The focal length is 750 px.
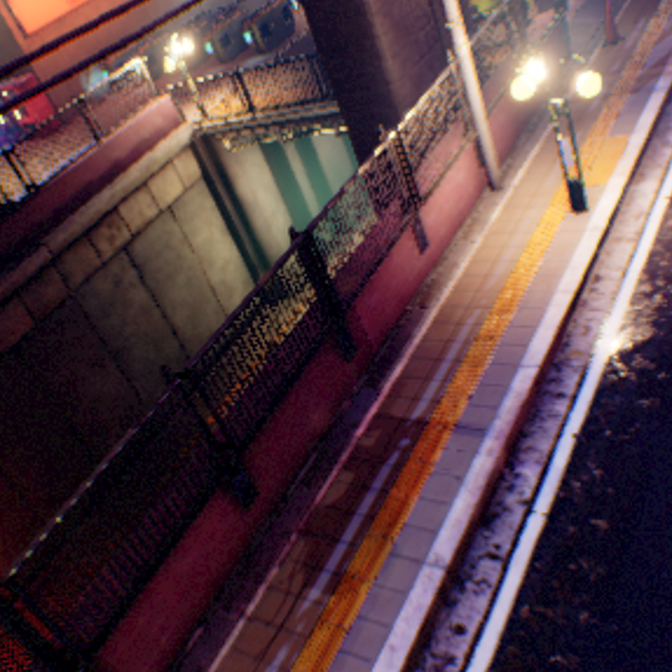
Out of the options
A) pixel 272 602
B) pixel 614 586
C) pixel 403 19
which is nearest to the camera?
pixel 614 586

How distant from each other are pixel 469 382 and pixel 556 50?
28.6ft

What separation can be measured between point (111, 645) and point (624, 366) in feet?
19.6

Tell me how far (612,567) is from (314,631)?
8.73 feet

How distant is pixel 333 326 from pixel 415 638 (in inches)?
138

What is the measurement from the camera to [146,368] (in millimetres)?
20154

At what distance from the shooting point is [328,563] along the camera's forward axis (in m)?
7.37

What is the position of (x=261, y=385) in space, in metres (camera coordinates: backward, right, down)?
(-8.35, -0.87, 0.56)

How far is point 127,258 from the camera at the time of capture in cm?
1948

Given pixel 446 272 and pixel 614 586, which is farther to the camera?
pixel 446 272

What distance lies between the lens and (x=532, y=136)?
13.1 meters

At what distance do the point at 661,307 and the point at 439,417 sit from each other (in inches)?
117

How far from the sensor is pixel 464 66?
429 inches

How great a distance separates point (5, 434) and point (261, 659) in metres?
12.2

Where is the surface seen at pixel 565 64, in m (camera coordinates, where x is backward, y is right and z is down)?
(-15.01, 4.43, -5.31)

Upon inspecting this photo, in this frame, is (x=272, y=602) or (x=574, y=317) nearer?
(x=272, y=602)

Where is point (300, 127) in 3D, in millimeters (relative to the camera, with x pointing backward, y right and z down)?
(-19757, -991, -5480)

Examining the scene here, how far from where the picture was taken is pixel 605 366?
336 inches

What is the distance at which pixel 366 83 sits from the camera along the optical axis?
13.1 meters

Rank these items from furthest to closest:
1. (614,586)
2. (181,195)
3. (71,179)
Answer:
(181,195) → (71,179) → (614,586)

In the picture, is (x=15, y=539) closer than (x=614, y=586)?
No

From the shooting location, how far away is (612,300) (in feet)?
30.8

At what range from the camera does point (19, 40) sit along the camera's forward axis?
83.0ft
